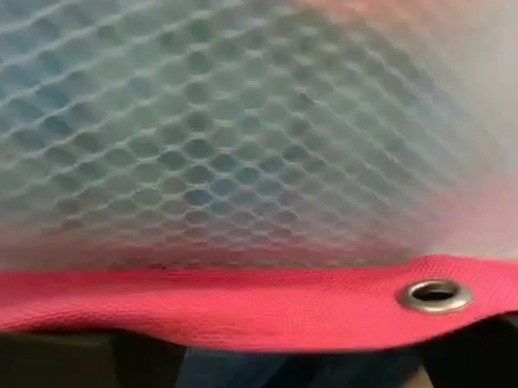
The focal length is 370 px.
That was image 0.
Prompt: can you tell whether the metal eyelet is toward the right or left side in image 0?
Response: Right.

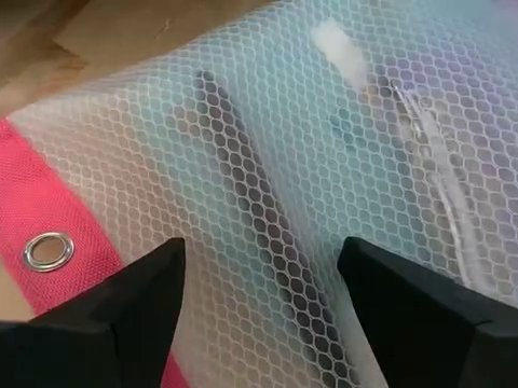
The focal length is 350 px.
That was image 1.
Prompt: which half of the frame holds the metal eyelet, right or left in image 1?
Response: Left.

